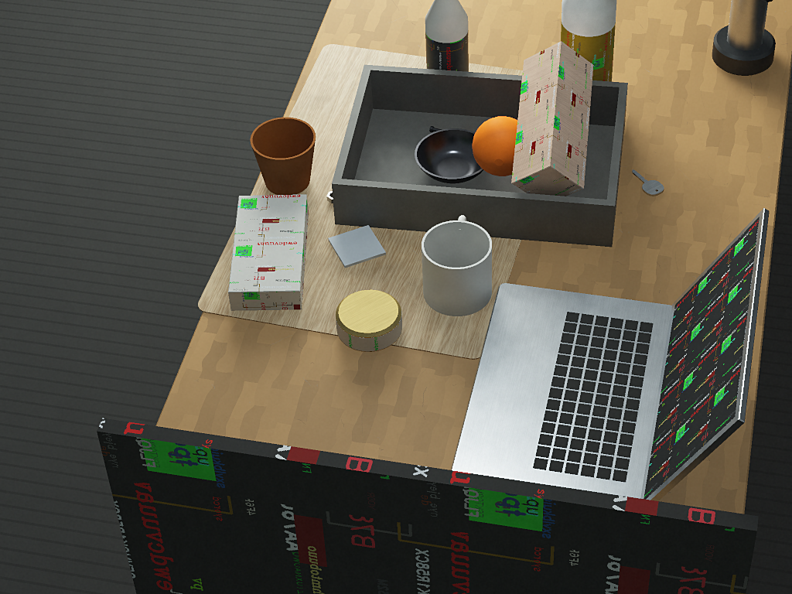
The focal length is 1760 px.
the laptop @ <615, 380> depth estimate ... 7.2 feet
the box @ <269, 253> → the laptop @ <615, 380> length ... 1.6 feet
the box @ <269, 253> camera range ... 7.7 feet
foreground pick, the spot at pixel <26, 200> vs the mug @ <457, 282> ... the mug @ <457, 282>
depth to the spot at pixel <524, 116> ... 7.8 feet
the spot at pixel <339, 445> camera depth ... 7.1 feet
